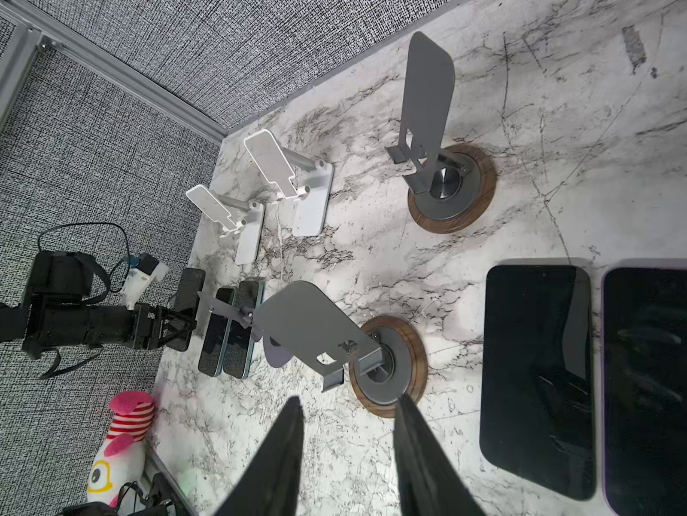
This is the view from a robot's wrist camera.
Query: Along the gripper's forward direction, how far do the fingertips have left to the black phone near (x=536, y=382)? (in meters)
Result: 0.093
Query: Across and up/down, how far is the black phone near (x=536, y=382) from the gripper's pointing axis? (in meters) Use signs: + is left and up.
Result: [-0.143, -0.094]
